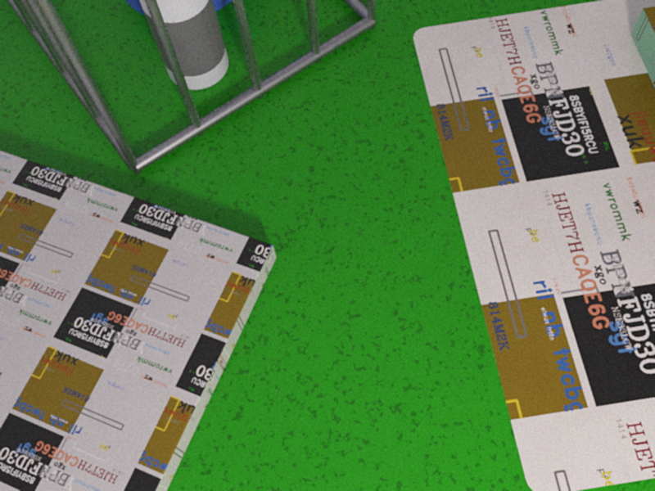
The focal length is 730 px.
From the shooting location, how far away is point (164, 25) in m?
0.418

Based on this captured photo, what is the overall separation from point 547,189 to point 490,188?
3.7cm

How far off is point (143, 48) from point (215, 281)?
0.215 m

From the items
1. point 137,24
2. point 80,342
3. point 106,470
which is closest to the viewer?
point 106,470

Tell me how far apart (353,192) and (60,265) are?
0.193m

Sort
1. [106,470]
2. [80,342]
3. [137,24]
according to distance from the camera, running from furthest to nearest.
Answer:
[137,24]
[80,342]
[106,470]

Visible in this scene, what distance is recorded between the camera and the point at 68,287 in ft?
1.472

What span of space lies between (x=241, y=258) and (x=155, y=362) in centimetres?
8.1

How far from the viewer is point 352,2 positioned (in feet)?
1.801

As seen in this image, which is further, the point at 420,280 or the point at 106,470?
the point at 420,280

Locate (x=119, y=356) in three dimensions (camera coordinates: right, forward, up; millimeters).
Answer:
(-122, 428, -65)

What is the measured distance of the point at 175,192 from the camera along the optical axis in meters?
0.497

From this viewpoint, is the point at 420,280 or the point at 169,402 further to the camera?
the point at 420,280

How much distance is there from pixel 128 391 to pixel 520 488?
22.7 centimetres

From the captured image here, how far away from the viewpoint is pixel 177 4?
18.09 inches

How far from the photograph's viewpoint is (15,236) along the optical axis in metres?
0.466

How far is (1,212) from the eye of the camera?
0.475m

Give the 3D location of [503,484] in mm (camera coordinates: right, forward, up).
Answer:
(98, 404, -133)

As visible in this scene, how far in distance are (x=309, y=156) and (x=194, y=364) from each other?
0.167 metres

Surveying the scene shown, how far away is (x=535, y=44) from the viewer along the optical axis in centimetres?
53.4

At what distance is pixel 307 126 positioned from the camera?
51.5 centimetres

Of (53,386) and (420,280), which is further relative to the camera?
(420,280)

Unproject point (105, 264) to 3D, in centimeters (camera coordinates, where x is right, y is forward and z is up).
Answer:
(-13.8, 45.4, -1.2)
